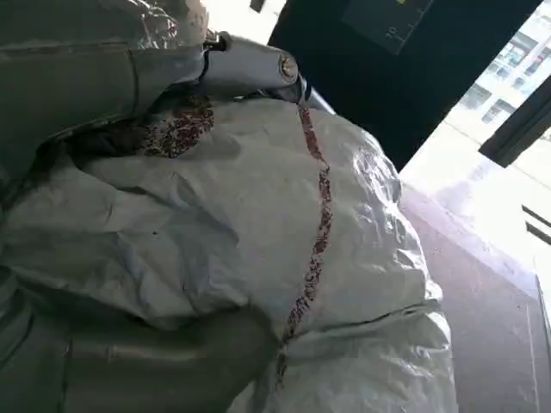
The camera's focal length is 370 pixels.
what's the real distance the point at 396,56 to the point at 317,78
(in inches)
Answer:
2.5
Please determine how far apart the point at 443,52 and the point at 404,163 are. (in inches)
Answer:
3.2
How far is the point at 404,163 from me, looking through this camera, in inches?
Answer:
11.3
